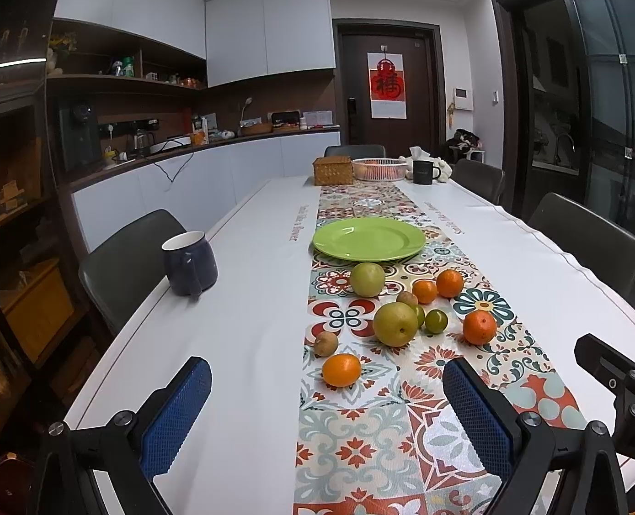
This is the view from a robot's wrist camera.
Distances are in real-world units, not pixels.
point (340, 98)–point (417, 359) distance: 236.2 centimetres
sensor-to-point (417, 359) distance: 27.2 centimetres
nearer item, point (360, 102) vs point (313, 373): Point (313, 373)
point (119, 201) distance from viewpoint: 90.4 centimetres
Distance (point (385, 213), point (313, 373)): 54.9 centimetres
